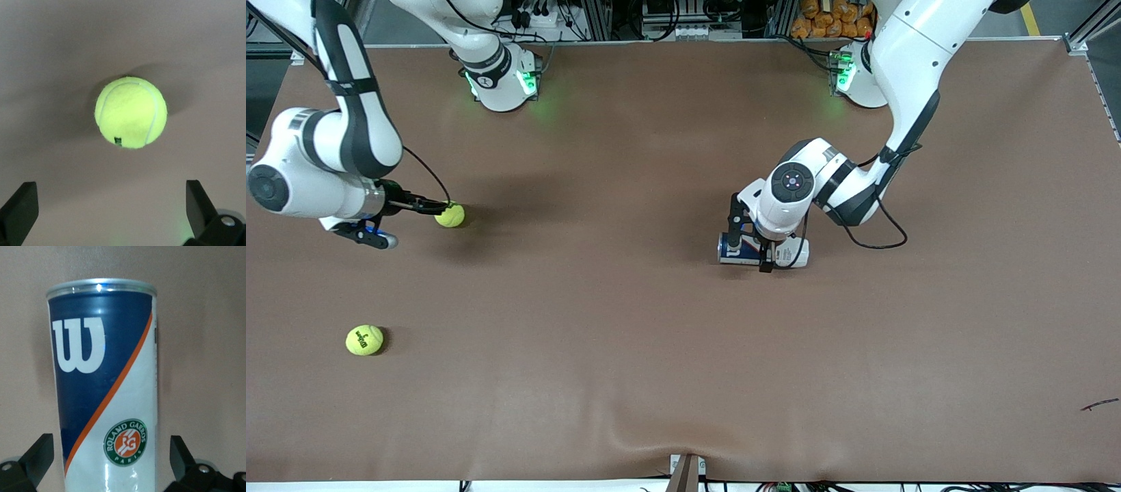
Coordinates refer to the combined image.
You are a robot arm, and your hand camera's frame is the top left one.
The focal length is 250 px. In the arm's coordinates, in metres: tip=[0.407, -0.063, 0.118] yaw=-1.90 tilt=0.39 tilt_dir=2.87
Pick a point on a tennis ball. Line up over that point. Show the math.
Tennis ball: pixel (131, 111)
Where the gripper would land: (113, 128)
Offset right in the picture: about 0.016 m
Offset up in the picture: about 0.016 m
Picture right, in the arm's axes = (cos(yaw), sin(yaw)) = (cos(-1.90), sin(-1.90)) = (-0.323, -0.946)
Picture up, in the arm's axes = (-sin(yaw), cos(yaw)) = (0.946, -0.323)
Move = offset right * picture right + offset up * picture up = 0.016 * (-0.323, -0.946) + 0.016 * (0.946, -0.323) = (0.010, -0.020) m
Target = tip + move = (0.407, -0.063) + (0.010, -0.020) = (0.417, -0.083) m
Length of the move = sqrt(0.010^2 + (-0.020)^2) = 0.022 m
Lined up to begin with (within 0.02 m)? 0.022 >= 0.02, so no
